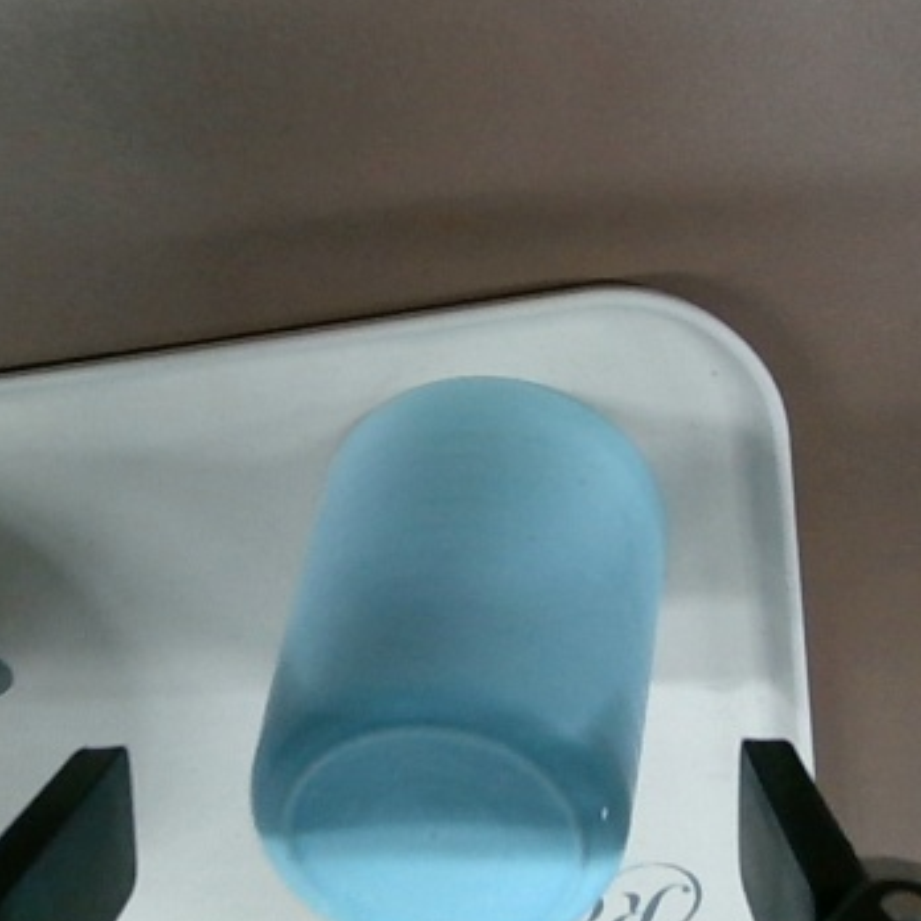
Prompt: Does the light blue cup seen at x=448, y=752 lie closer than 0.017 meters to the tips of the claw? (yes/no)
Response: no

